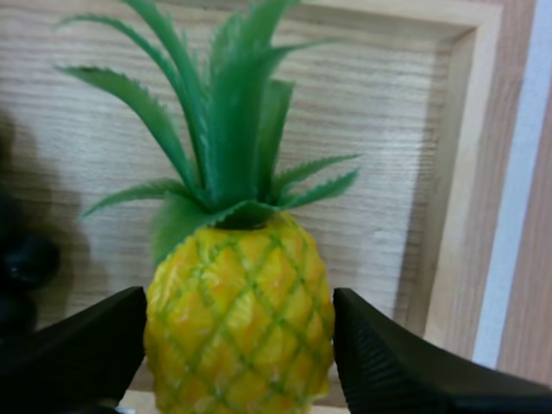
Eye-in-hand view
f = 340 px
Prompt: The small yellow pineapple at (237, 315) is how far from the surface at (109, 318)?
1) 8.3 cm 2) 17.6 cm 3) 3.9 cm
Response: 3)

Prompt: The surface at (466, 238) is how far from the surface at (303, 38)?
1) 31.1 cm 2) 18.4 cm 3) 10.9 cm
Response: 3)

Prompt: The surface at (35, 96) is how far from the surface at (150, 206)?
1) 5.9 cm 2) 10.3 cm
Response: 1)

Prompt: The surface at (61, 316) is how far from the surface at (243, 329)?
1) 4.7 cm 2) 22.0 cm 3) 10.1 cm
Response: 3)

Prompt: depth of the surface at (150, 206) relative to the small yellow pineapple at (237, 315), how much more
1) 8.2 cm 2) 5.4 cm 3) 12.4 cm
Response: 2)

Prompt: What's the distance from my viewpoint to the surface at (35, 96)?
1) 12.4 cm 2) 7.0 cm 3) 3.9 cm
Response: 1)

